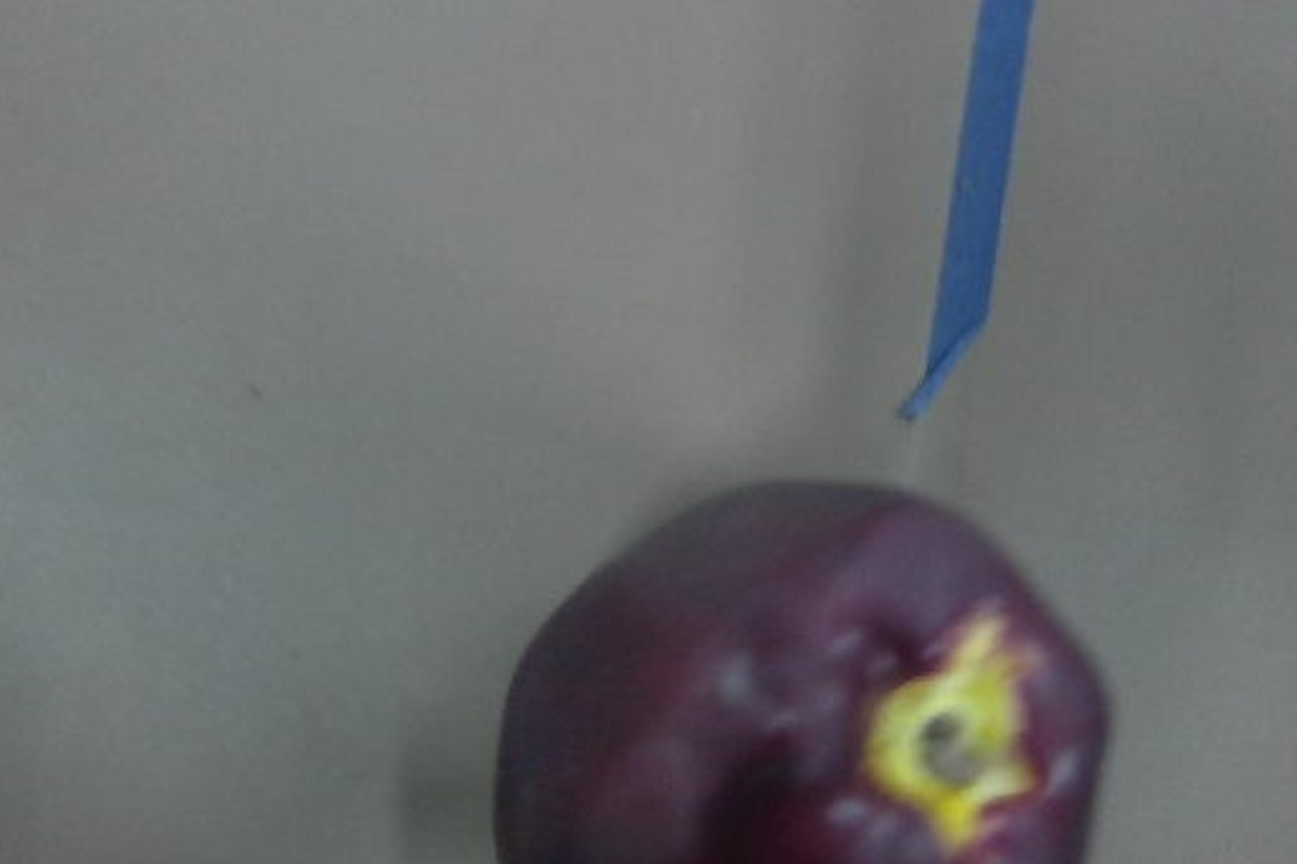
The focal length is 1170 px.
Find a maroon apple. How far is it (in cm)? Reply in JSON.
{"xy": [804, 730], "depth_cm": 14.4}
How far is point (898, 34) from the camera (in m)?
0.199
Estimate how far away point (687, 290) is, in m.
0.195
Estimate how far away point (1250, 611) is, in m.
0.221
